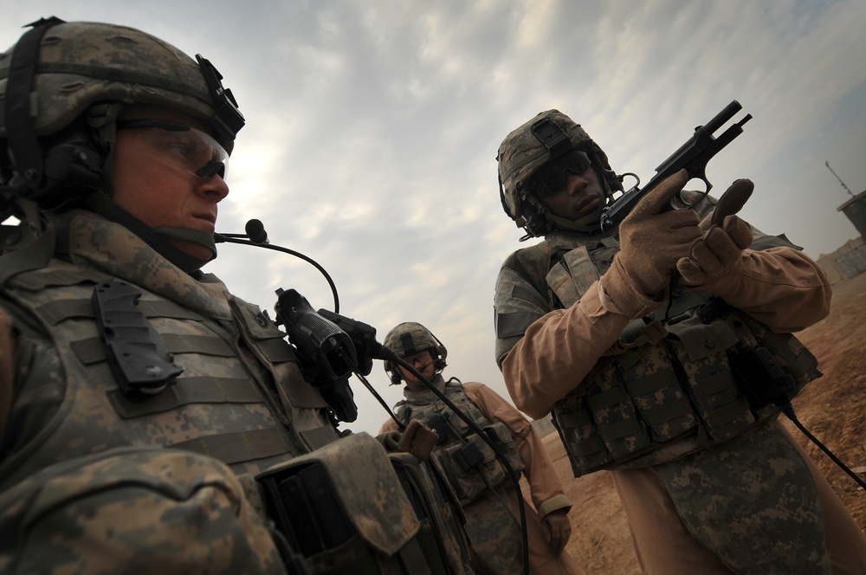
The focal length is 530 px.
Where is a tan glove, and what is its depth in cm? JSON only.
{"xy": [650, 244], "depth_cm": 71.5}
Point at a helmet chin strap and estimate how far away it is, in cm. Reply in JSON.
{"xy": [128, 220], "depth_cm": 58.6}
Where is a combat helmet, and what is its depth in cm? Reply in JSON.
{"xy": [546, 153], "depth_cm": 102.4}
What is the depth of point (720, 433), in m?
0.751
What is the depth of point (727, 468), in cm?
75.3
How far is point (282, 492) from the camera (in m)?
0.440
